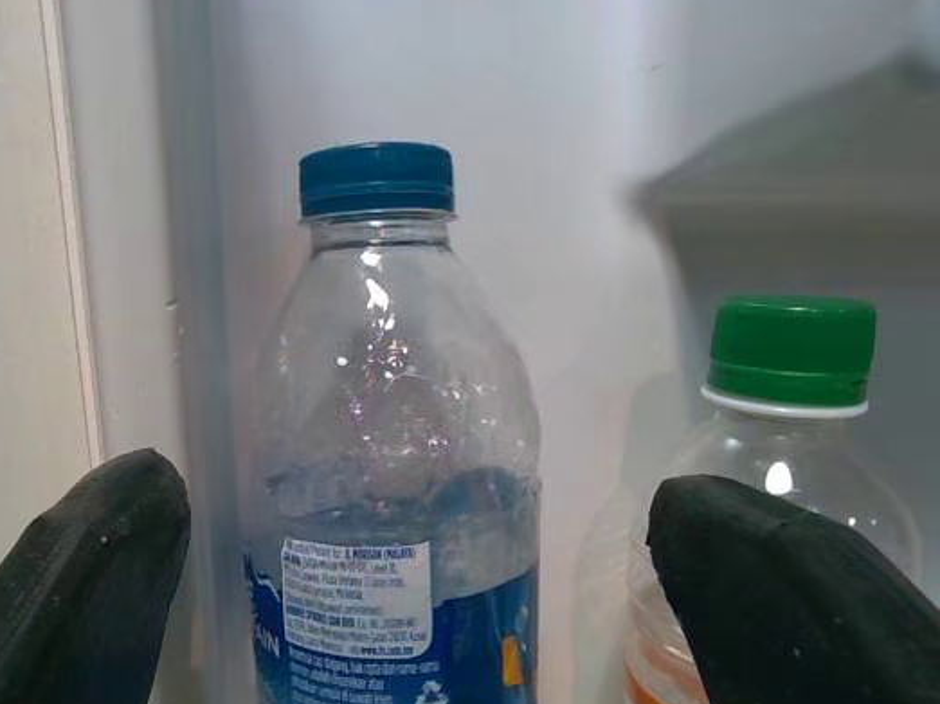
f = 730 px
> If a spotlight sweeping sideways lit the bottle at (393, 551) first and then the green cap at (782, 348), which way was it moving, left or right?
right
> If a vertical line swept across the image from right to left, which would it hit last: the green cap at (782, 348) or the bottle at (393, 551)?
the bottle
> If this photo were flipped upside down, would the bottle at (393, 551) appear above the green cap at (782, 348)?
yes
